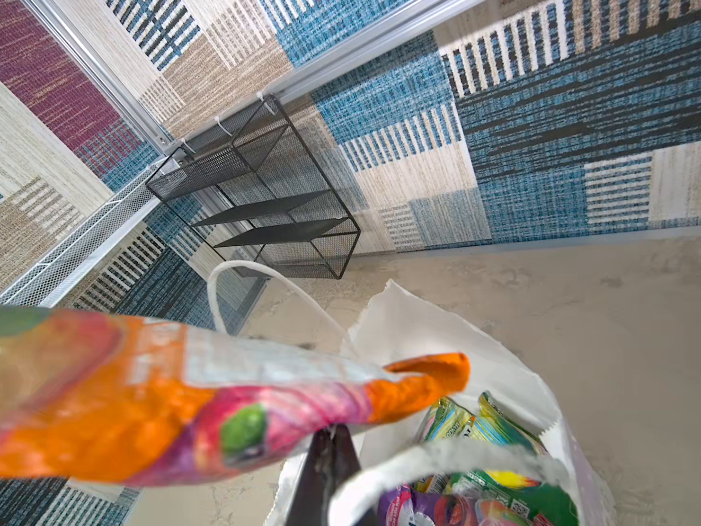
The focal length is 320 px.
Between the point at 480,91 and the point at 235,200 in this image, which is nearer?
the point at 480,91

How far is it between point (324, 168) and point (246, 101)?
189 millimetres

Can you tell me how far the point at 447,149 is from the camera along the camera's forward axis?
532 mm

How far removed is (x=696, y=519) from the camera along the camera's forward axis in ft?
0.96

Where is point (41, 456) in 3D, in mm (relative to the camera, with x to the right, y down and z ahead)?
(-59, 35, 57)

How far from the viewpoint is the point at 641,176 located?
46.0 centimetres

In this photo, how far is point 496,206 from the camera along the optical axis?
0.57 metres

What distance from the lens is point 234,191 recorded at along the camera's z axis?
2.570 feet

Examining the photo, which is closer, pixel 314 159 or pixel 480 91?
pixel 480 91

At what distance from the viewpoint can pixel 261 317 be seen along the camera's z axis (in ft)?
2.62

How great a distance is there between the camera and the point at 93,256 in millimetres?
575

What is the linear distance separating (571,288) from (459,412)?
0.888 feet

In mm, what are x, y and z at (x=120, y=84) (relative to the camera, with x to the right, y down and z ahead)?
(-498, -363, 663)

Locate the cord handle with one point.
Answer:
[447,458]

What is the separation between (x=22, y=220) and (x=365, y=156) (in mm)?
640

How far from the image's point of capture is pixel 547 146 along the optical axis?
47.6 cm

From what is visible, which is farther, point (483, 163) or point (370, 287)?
point (370, 287)

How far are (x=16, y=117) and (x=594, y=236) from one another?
101.1 cm
